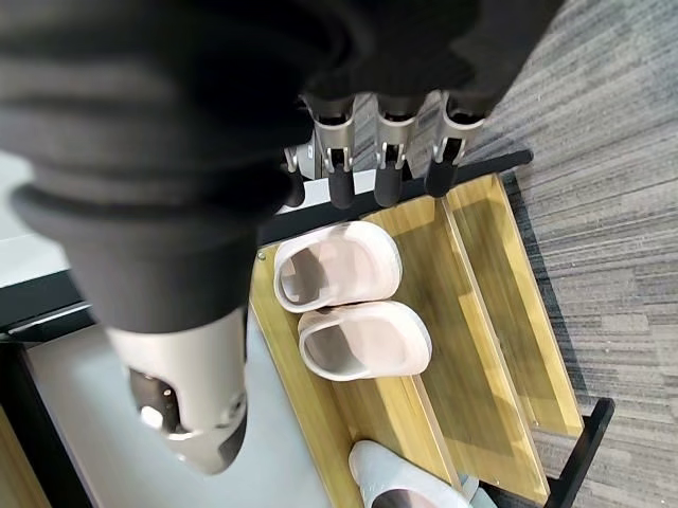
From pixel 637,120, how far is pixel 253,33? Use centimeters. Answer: 69.7 centimeters
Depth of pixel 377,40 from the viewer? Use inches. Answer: 2.4 inches
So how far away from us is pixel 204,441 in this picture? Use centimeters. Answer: 7.8 centimeters
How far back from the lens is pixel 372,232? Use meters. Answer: 0.360 meters
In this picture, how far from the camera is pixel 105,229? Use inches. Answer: 1.8 inches
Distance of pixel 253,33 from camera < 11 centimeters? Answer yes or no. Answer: Yes
